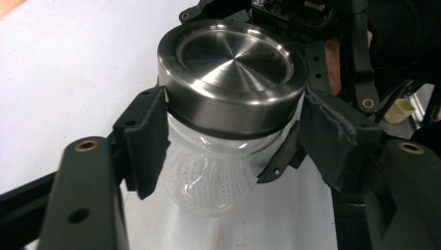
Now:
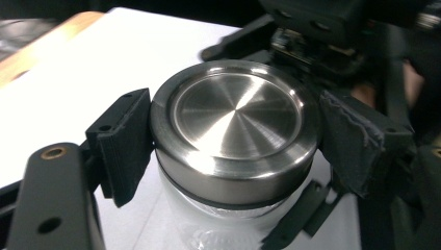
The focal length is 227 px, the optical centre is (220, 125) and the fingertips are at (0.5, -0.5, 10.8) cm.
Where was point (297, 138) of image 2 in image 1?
[285, 83]
